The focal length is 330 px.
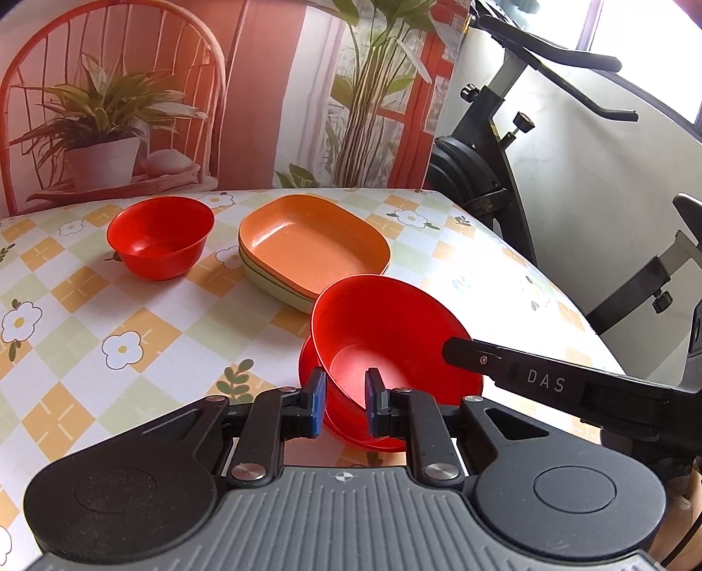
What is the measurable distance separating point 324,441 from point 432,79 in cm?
75.9

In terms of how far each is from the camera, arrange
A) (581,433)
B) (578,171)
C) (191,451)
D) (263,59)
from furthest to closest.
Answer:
(578,171) → (263,59) → (581,433) → (191,451)

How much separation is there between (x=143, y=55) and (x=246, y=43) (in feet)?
0.566

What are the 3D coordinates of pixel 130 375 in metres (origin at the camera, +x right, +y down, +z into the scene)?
(-0.176, 0.065, 0.224)

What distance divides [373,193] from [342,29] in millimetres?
334

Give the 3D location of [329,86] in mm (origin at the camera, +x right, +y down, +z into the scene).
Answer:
(-28, -409, 545)

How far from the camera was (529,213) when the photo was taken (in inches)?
37.70

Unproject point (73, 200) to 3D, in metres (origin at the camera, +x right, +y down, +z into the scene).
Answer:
(-0.485, -0.172, 0.419)

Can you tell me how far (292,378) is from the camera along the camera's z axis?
0.871ft

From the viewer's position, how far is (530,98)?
0.806 metres

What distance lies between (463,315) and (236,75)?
20.35 inches

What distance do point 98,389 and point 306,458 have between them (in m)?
0.177

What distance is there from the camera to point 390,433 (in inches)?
4.02

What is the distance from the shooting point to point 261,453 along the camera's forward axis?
0.065 metres

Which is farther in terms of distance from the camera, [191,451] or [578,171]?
[578,171]

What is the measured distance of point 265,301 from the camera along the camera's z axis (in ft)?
1.053

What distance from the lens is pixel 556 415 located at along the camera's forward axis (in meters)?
0.286

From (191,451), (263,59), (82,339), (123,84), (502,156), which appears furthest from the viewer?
(502,156)

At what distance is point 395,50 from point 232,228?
0.504 m

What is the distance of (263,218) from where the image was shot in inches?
13.64

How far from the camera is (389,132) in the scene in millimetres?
676

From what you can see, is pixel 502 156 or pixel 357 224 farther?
pixel 502 156

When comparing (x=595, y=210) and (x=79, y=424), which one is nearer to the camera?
(x=79, y=424)
